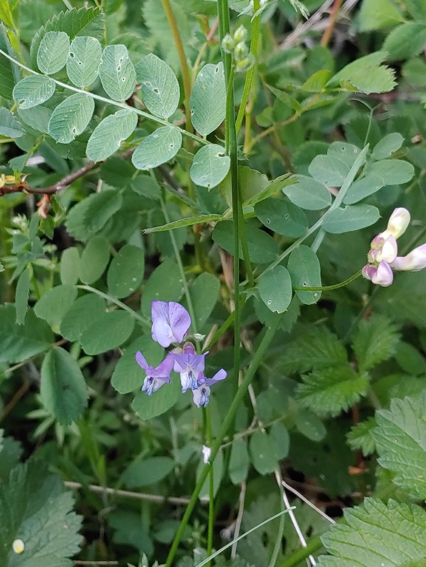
Please tell me how long the purple flower at pixel <188, 366> is. Answer: roughly 1.4 cm
How long is the green leaflet at pixel <208, 99>, measured along its longest visible side? Answer: roughly 2.0 cm
How wide is the purple flower at pixel <188, 366>, for grasping purposes? Answer: roughly 0.9 cm
Would you mind estimating how wide the green leaflet at pixel <208, 99> is? Answer: roughly 1.0 cm
